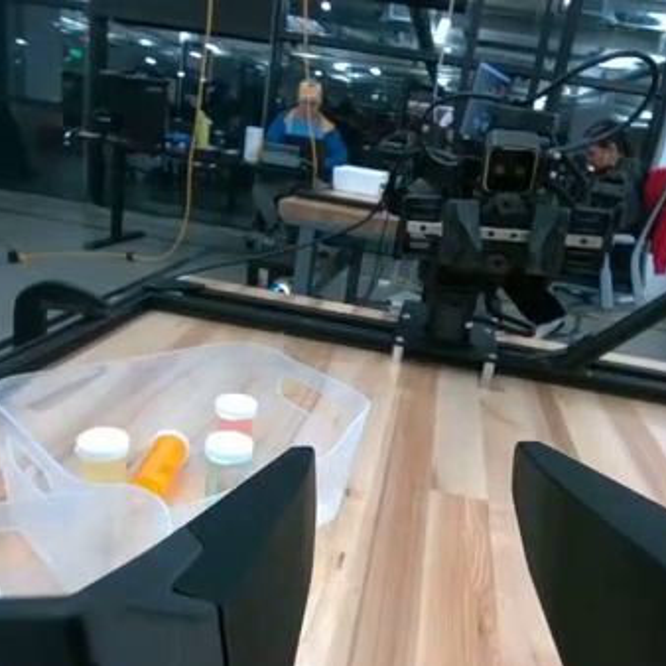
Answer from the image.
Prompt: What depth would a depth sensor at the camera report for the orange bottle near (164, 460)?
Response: 42.1 cm, roughly.

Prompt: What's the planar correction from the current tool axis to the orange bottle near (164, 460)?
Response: It's 13.6 cm left and 15.0 cm down in the gripper's frame.

